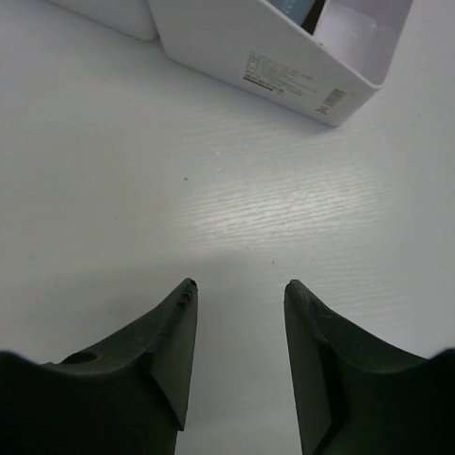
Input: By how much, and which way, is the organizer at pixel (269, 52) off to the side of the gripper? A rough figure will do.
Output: right by 17 mm
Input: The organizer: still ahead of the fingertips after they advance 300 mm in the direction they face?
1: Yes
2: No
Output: 2
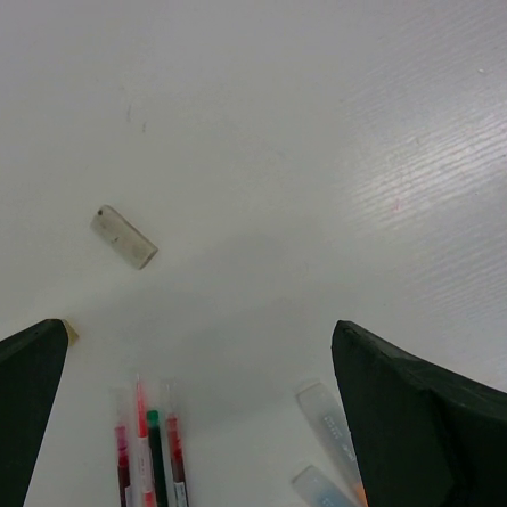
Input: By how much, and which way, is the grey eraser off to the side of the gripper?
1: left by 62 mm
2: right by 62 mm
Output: 1
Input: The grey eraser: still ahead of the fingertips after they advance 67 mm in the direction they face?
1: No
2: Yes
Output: 2
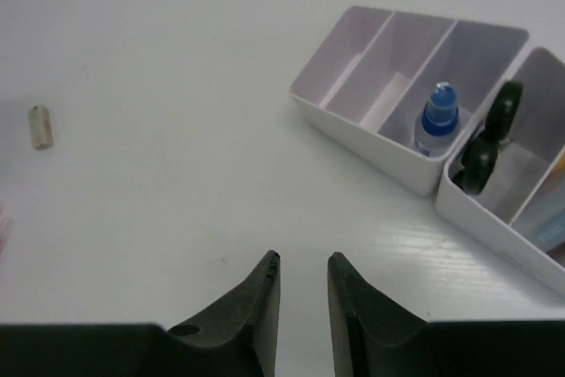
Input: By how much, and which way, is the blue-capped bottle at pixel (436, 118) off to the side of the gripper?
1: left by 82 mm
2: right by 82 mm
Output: 2
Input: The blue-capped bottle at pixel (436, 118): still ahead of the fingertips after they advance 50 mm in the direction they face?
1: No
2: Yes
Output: 2
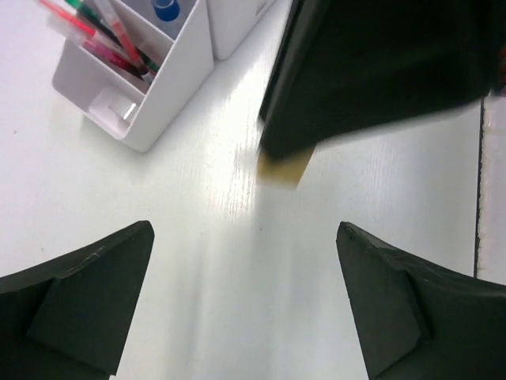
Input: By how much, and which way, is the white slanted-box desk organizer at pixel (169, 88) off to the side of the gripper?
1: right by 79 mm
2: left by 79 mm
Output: 2
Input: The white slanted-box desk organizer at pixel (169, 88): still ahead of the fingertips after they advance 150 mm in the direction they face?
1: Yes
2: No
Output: 1
